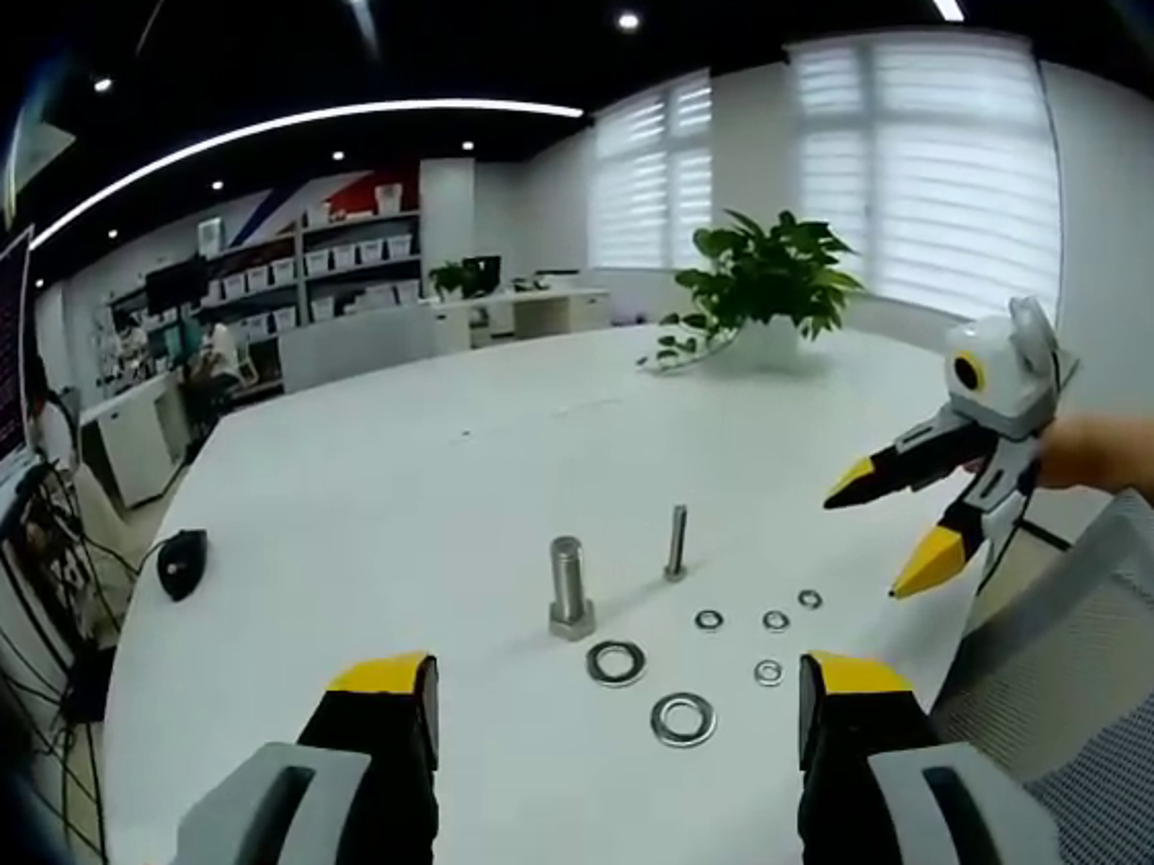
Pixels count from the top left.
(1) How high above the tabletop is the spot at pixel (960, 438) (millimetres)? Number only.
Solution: 133
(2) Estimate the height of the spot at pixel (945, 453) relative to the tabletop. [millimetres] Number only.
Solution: 119
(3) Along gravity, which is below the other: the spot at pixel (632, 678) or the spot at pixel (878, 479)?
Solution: spot at pixel (632, 678)
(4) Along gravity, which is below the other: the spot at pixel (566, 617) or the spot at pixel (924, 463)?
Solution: spot at pixel (566, 617)
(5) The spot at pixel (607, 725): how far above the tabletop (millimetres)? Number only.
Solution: 0
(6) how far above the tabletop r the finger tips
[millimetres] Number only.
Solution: 112
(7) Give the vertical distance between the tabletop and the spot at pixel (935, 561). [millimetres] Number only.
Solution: 90
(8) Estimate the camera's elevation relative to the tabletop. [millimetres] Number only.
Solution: 217
